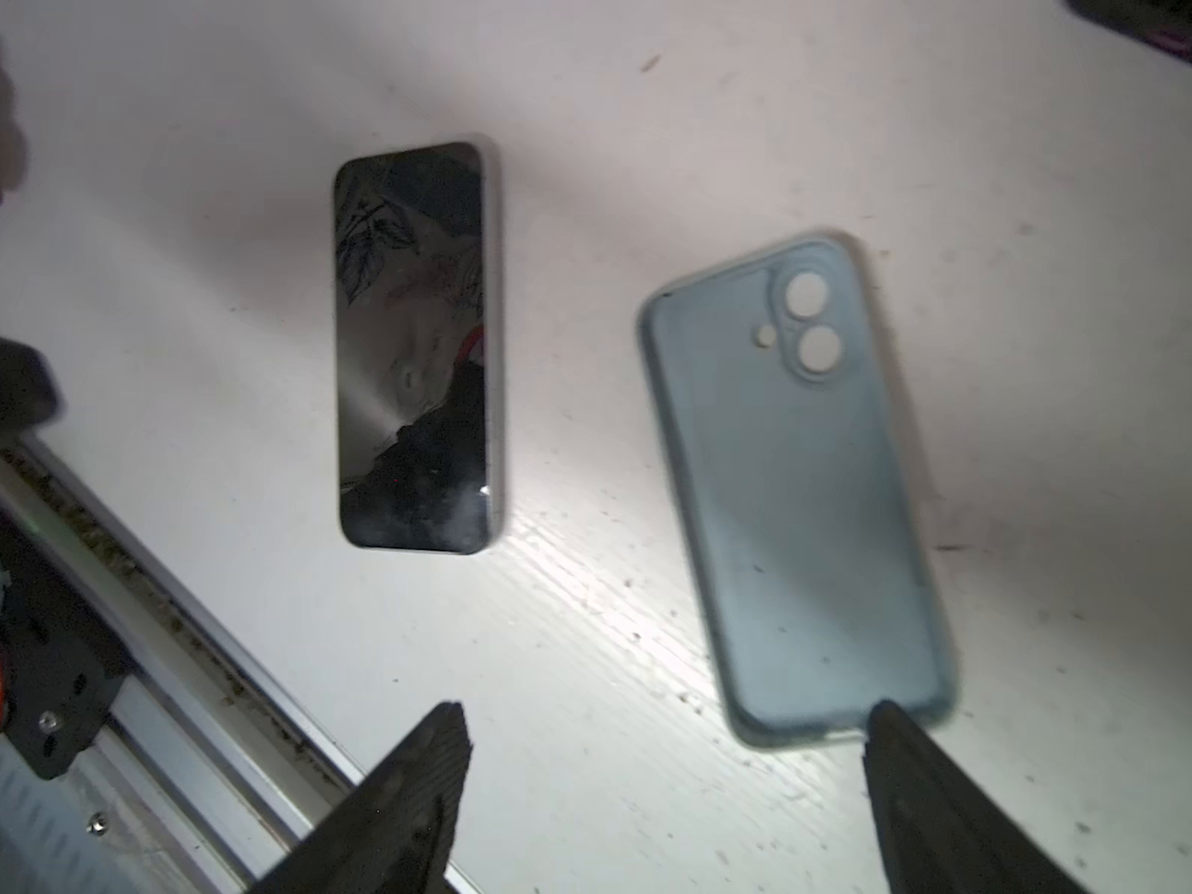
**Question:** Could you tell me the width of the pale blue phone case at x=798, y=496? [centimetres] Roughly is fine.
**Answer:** 8 cm

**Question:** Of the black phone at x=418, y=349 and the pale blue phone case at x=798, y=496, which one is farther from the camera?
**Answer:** the black phone

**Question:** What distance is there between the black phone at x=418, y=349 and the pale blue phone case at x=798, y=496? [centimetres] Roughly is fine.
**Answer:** 15 cm

